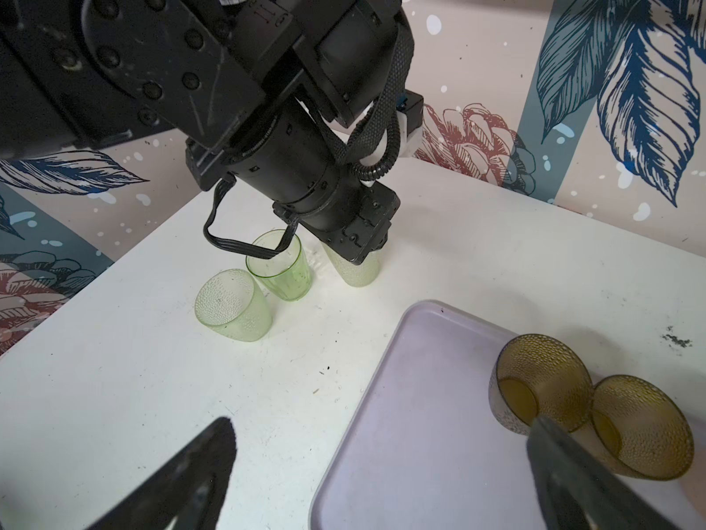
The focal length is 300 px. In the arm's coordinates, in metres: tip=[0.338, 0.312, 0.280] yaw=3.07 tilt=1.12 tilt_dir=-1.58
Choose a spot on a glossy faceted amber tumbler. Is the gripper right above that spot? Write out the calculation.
Glossy faceted amber tumbler: at (541, 381)
Where the gripper would land: (409, 478)
Gap right in the picture ≈ 0.143 m
Gap up in the picture ≈ 0.074 m
Picture right, in the arm's axes = (cos(yaw), sin(yaw)) = (cos(3.07), sin(3.07)) = (-0.997, 0.072)
Picture up, in the arm's axes = (-sin(yaw), cos(yaw)) = (-0.072, -0.997)
Move = gap right × picture right + gap up × picture up = 0.143 × (-0.997, 0.072) + 0.074 × (-0.072, -0.997) = (-0.148, -0.063) m
New position = tip + move = (0.338, 0.312) + (-0.148, -0.063) = (0.190, 0.249) m
Distance to move = √((-0.148)² + (-0.063)²) = 0.161 m
Lined up (within 0.02 m)? 0.161 ≥ 0.02, so no
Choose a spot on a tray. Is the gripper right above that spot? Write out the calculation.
Tray: at (429, 466)
Where the gripper would land: (409, 478)
Gap right in the picture ≈ 0.021 m
Gap up in the picture ≈ 0.010 m
Picture right, in the arm's axes = (cos(yaw), sin(yaw)) = (cos(3.07), sin(3.07)) = (-0.997, 0.072)
Picture up, in the arm's axes = (-sin(yaw), cos(yaw)) = (-0.072, -0.997)
Move = gap right × picture right + gap up × picture up = 0.021 × (-0.997, 0.072) + 0.010 × (-0.072, -0.997) = (-0.022, -0.008) m
New position = tip + move = (0.338, 0.312) + (-0.022, -0.008) = (0.316, 0.304) m
Distance to move = √((-0.022)² + (-0.008)²) = 0.023 m
Lined up (within 0.02 m)? 0.023 ≥ 0.02, so no
